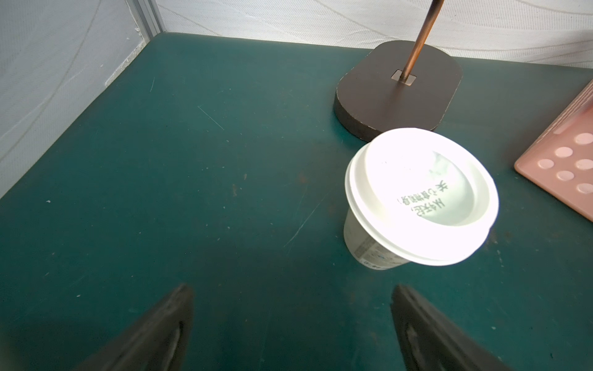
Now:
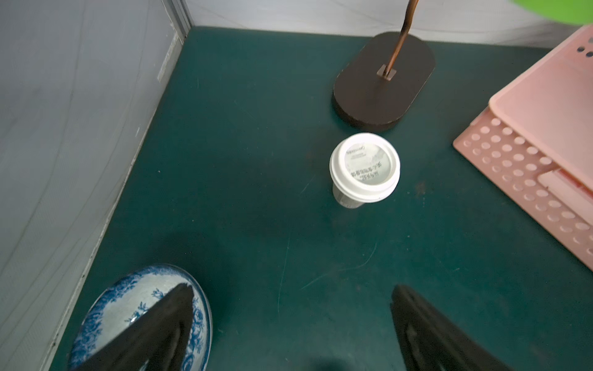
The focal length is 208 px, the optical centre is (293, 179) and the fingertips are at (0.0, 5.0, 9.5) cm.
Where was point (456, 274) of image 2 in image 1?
out of view
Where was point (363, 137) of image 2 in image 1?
[405, 131]
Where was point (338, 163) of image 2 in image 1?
[365, 178]
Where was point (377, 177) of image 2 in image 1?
[445, 210]
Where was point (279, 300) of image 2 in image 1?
out of view
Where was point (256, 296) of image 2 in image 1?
out of view
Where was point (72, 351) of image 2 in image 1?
out of view
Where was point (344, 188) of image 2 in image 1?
[379, 229]
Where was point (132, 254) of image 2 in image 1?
out of view
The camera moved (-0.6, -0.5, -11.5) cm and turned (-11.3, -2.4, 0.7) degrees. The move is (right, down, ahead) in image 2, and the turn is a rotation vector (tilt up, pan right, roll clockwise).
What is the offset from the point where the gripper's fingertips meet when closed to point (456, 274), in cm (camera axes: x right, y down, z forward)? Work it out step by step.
Match in image 1: out of view, so can't triangulate
Depth by eye ≈ 24.0 cm
Right of the camera ≈ 18.9 cm
Down from the camera ≈ 10.3 cm
Offset = (right, down, depth) − fingertips = (18.9, 10.3, 24.0) − (0.0, 5.0, 9.5) = (18.9, 5.3, 14.5) cm
Between the fingers? no
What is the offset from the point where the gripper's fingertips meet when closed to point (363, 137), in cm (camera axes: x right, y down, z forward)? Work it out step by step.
Match in image 1: (405, 131)
Lens distortion: small
With the camera's turn undone = (405, 131) rotated by (11.3, 2.4, -0.7) degrees = (424, 82)
Disparity in x = 424 − 363 = 61 px
Pixels from centre = 424 − 293 = 131 px
Depth = (focal length × move right − pixels from centre × move ahead) ÷ disparity = (208 × (-0.6) − 131 × (-11.5)) ÷ 61 = (-124.8 − (-1506.5)) ÷ 61 = 1381.7 ÷ 61 = 22.7 cm
Right of the camera ≈ 7.6 cm
Down from the camera ≈ -4.3 cm
Offset = (right, down, depth) − fingertips = (7.6, -4.3, 22.7) − (0.0, 5.0, 9.5) = (7.6, -9.3, 13.2) cm
Between the fingers? no
